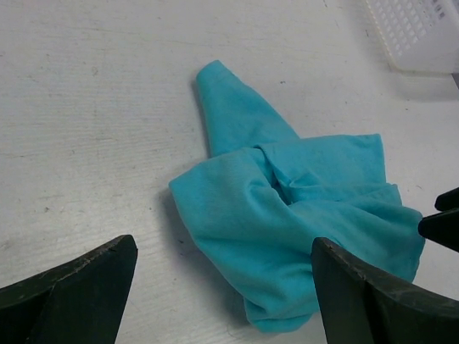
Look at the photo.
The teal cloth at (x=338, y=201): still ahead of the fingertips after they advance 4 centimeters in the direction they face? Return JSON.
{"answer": true}
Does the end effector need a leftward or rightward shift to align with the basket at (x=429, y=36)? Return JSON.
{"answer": "right"}
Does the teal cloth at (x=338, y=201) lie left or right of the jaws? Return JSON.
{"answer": "right"}
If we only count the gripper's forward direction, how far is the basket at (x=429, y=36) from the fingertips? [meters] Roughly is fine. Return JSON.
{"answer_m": 0.36}
